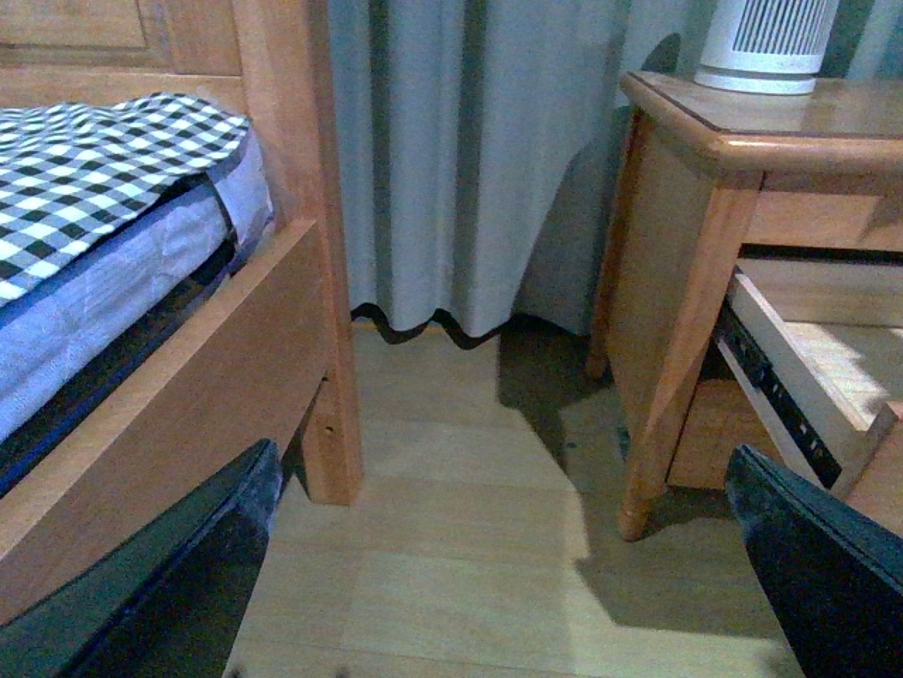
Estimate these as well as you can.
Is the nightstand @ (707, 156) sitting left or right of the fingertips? Right
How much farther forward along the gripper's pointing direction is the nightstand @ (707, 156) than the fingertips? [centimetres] 37 centimetres
